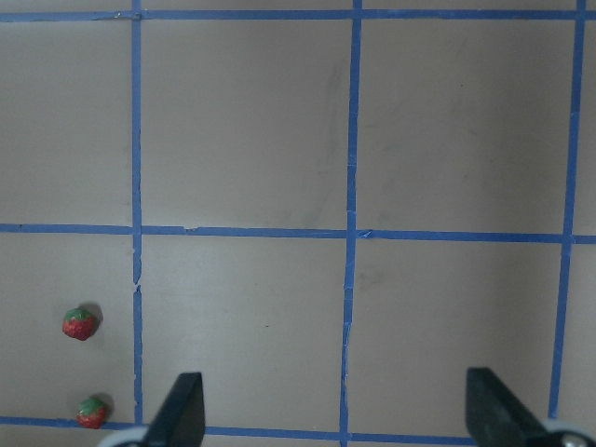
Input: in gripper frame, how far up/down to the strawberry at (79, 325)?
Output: 8.6 cm down.
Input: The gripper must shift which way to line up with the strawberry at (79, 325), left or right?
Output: Left.
